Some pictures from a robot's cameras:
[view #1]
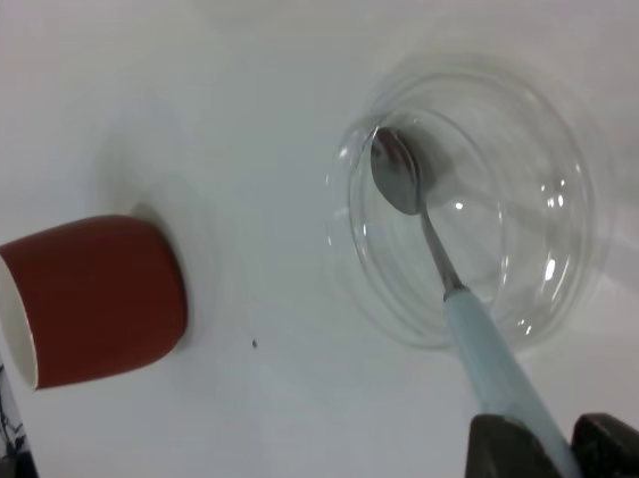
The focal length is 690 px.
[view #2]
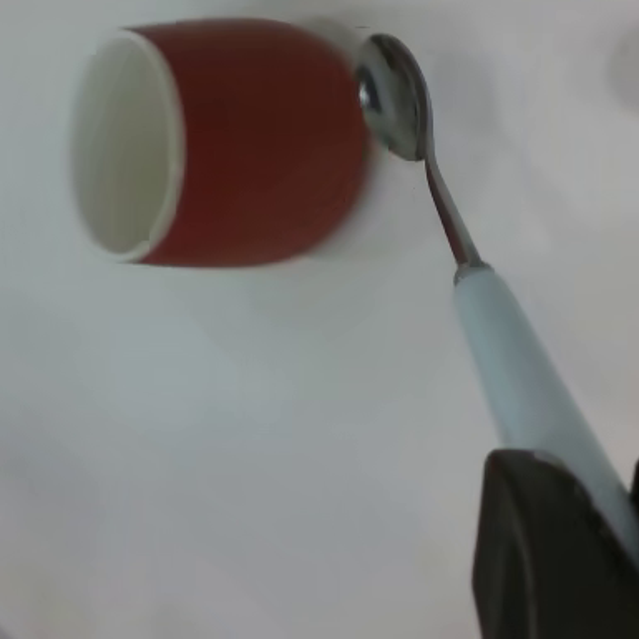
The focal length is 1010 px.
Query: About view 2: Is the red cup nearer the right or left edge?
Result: Left.
